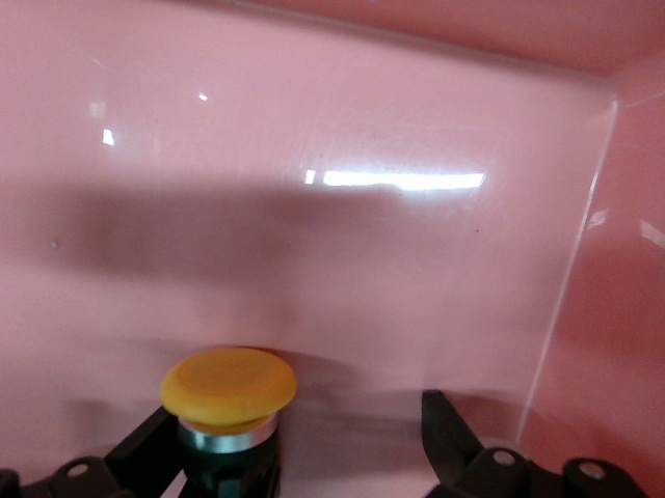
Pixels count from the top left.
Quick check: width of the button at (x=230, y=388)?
Approximately 4.0 cm.
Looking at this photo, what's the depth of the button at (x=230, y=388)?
Approximately 11.8 cm.
